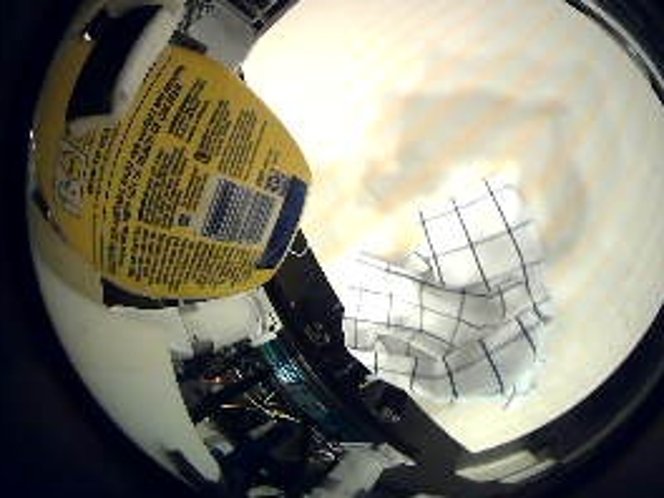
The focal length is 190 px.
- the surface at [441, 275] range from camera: 24.6 centimeters.
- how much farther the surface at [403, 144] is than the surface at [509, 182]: 8.3 centimeters.
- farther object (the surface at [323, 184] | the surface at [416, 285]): The surface at [323, 184].
